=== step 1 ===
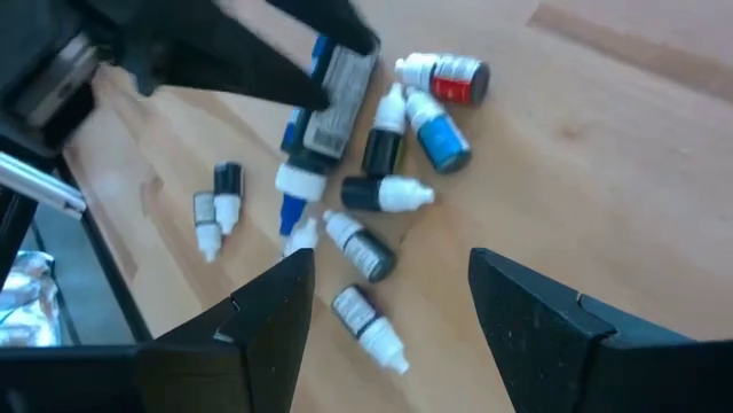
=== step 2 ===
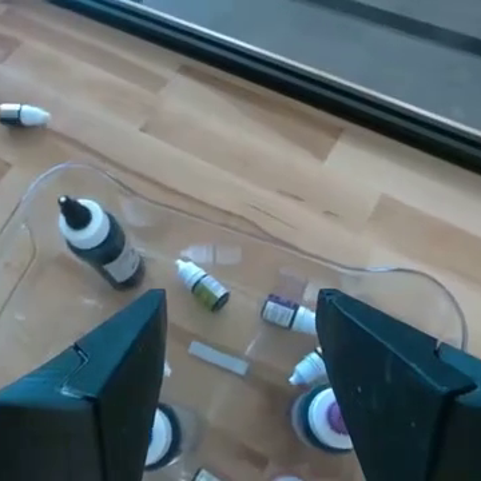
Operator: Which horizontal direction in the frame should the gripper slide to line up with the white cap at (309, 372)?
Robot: Right.
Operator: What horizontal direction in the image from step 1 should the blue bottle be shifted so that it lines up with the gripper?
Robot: Left.
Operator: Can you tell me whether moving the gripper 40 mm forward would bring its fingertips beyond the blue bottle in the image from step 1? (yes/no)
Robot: No.
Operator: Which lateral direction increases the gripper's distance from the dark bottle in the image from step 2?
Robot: Right.
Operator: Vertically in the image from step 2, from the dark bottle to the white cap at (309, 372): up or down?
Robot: Down.
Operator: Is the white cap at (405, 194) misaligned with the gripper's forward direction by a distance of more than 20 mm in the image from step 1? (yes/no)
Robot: No.
